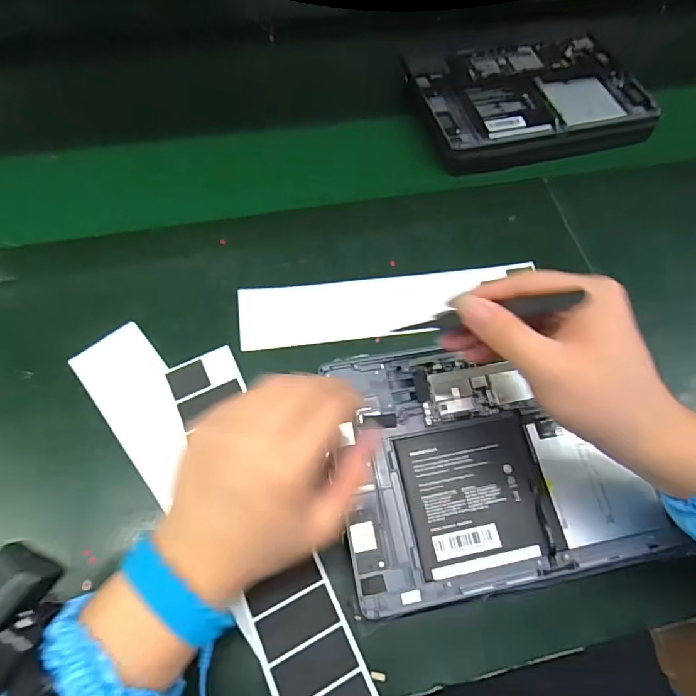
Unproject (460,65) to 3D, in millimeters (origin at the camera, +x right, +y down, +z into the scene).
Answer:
(130, -326, 516)

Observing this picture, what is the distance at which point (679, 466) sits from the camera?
223 mm

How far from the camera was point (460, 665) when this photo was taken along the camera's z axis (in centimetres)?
28.6

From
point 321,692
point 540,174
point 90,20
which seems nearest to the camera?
point 321,692

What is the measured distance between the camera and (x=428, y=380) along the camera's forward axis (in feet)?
1.10

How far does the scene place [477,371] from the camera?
0.34 metres

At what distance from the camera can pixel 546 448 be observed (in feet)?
1.04

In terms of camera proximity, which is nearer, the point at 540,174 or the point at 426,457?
the point at 426,457

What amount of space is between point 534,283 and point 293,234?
0.24 meters

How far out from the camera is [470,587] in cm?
27.9

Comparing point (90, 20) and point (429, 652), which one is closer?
point (429, 652)

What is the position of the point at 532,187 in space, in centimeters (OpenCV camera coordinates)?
(19.0, -16.4, 45.8)

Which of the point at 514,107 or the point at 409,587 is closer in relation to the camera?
the point at 409,587

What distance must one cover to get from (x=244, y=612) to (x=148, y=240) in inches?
12.23

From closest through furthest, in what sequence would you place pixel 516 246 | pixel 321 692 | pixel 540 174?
pixel 321 692, pixel 516 246, pixel 540 174

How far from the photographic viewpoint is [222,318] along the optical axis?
1.249 ft

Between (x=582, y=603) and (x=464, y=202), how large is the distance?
1.162 ft

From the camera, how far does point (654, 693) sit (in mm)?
454

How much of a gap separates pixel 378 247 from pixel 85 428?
0.932ft

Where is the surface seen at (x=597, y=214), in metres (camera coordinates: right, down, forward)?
(0.240, -0.128, 0.430)

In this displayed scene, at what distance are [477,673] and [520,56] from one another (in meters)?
0.62

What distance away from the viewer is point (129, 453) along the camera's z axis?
1.068 feet

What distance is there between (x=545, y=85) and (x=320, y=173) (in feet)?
0.91
